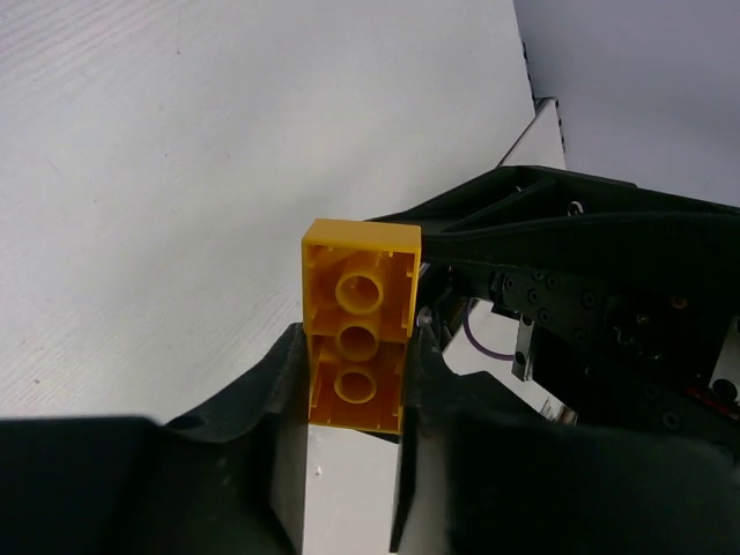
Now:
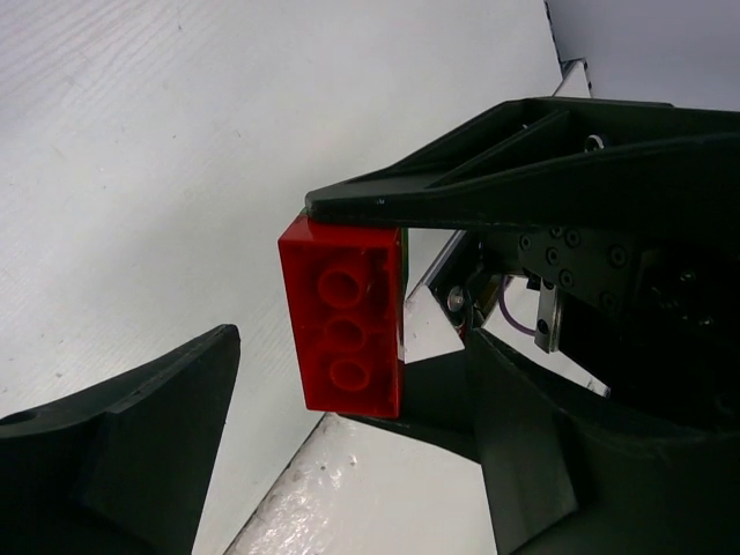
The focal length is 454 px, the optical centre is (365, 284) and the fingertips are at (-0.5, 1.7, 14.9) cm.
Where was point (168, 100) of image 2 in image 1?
[162, 120]
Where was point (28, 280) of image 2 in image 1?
[15, 287]
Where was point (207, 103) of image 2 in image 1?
[201, 125]
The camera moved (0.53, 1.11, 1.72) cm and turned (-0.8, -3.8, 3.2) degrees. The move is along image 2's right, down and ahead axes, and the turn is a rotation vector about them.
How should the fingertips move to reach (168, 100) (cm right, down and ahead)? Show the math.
Match in image 1: (162, 120)
Lens distortion: small
Without the rotation = (162, 120) rotated by (0.8, 3.8, -3.2) degrees = (188, 128)
Parallax in y = 128 - 100 = 28 px
Pixels from centre = 128 - 284 = -156 px
Depth = (focal length × move down - pixels from centre × move ahead) / parallax = (454 × 1.11 - (-156) × 1.72) / 28 = (503.94 - (-268.32)) / 28 = 772.26 / 28 = 27.6 cm
Right of the camera ≈ -12.1 cm
Down from the camera ≈ -11.4 cm
Offset = (right, down, depth) - fingertips = (-12.1, -11.4, 27.6) - (-0.5, 1.7, 14.9) = (-11.6, -13.1, 12.7) cm
Between the fingers? no
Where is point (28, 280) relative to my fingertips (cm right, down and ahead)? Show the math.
Match in image 1: (15, 287)
Lens distortion: small
Without the rotation = (15, 287) rotated by (0.8, 3.8, -3.2) degrees = (61, 298)
Parallax in x = 61 - 28 = 33 px
Pixels from centre = 61 - 365 = -304 px
Depth = (focal length × move right - pixels from centre × move ahead) / parallax = (454 × 0.53 - (-304) × 1.72) / 33 = (240.62 - (-522.88)) / 33 = 763.5 / 33 = 23.1 cm
Right of the camera ≈ -17.4 cm
Down from the camera ≈ -0.2 cm
Offset = (right, down, depth) - fingertips = (-17.4, -0.2, 23.1) - (-0.5, 1.7, 14.9) = (-16.9, -1.9, 8.2) cm
Between the fingers? no
